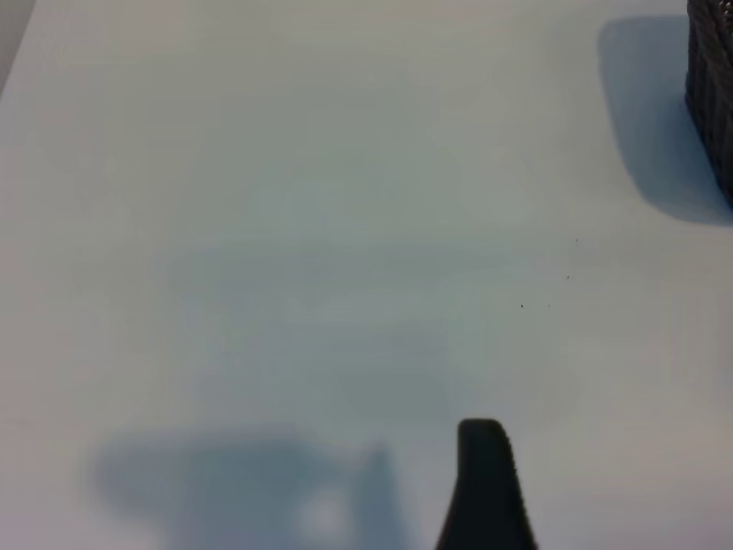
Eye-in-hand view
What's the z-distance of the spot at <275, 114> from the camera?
350 mm
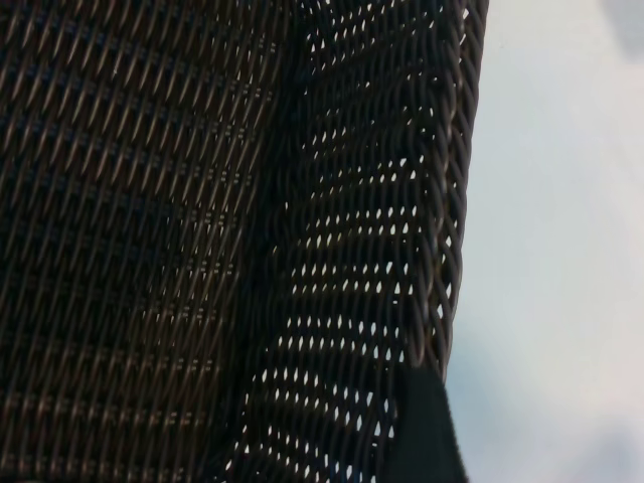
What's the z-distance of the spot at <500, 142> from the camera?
277 mm
